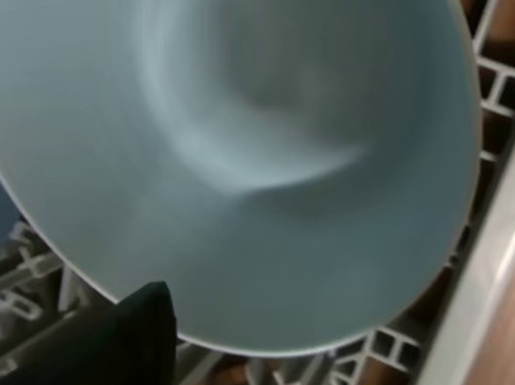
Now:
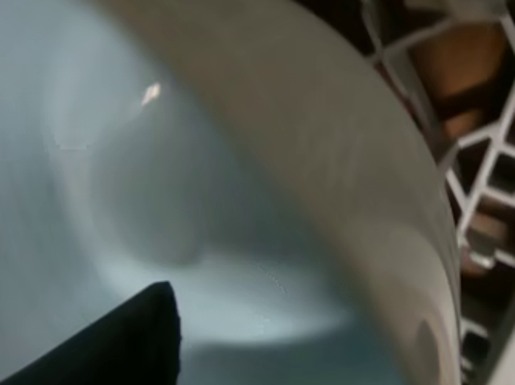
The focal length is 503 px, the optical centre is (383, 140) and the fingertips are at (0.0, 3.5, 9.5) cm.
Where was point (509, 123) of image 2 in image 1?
[483, 40]
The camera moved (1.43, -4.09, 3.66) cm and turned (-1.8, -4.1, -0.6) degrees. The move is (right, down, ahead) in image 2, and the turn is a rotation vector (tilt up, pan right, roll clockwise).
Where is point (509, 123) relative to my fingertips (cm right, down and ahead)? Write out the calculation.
In image 1: (483, 40)
Lens distortion: small
Corrected for the turn = (483, 40) rotated by (1.8, 4.1, 0.6) degrees = (523, 23)
Disparity in y = 23 - 123 = -100 px
Pixels from centre = 23 - 140 = -117 px
Depth = (focal length * move down - pixels from centre * move ahead) / disparity = (503 * (-4.09) - (-117) * 3.66) / (-100) = (-2057.27 - (-428.22)) / (-100) = -1629.05 / (-100) = 16.3 cm
Right of the camera = (x - centre x) * depth / focal length = (509 - 383) * 16.3 / 503 = 4.1 cm
Down from the camera = (y - centre y) * depth / focal length = (123 - 140) * 16.3 / 503 = -0.6 cm
Offset = (right, down, depth) - fingertips = (4.1, -0.6, 16.3) - (0.0, 3.5, 9.5) = (4.1, -4.1, 6.8) cm
Between the fingers? no
